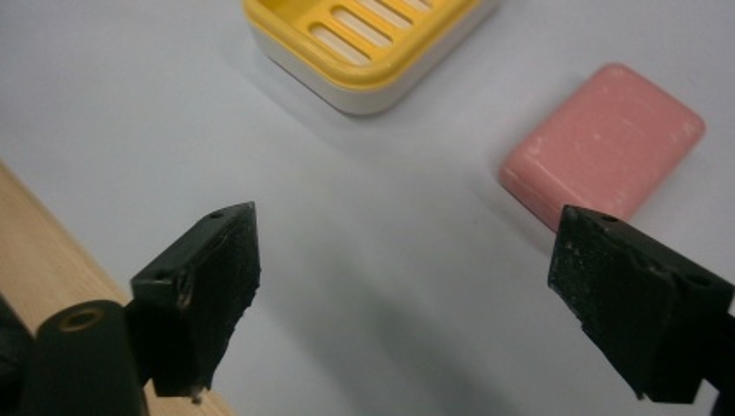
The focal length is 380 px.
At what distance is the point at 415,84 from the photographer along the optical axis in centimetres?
20.3

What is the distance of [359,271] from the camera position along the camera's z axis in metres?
0.169

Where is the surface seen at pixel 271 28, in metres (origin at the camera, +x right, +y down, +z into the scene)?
(-0.045, -0.085, 0.177)

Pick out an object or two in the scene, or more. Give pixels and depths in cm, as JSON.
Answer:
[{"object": "dish", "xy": [363, 44], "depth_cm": 20.1}, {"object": "soap", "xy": [607, 144], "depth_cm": 15.6}]

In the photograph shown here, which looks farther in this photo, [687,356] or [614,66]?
[614,66]

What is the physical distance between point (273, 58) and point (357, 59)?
0.148 feet

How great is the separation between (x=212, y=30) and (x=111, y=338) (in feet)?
0.694

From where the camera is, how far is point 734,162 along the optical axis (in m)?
0.187

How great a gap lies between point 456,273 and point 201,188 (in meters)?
0.128

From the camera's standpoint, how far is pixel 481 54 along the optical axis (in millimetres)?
211

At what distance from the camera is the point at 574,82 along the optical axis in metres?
0.204

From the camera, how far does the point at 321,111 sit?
0.652 feet

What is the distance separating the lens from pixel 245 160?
0.189 metres

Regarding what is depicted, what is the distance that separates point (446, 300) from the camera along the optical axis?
0.164m

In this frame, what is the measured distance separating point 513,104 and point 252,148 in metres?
0.139

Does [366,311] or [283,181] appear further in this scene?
[283,181]

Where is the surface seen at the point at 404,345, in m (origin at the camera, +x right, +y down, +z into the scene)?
(0.016, 0.058, 0.158)
